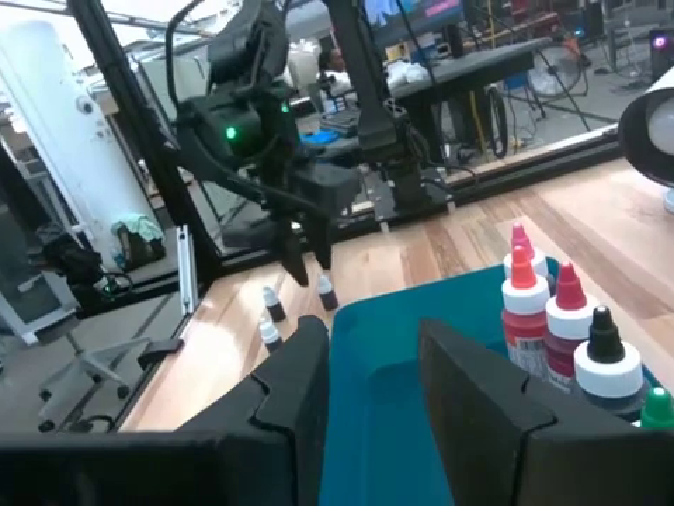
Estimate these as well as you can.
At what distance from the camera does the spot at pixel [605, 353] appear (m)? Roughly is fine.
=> Somewhere near 0.21 m.
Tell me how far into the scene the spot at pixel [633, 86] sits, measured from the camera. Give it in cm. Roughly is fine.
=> About 368 cm from the camera.
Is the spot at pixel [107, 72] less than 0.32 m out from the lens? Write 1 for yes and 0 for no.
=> 0
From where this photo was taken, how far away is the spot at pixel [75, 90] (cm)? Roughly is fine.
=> Looks like 389 cm.
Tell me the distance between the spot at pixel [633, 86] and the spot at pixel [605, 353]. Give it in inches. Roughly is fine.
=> That's roughly 172 in.
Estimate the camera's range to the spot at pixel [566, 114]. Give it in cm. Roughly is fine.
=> The depth is 347 cm.
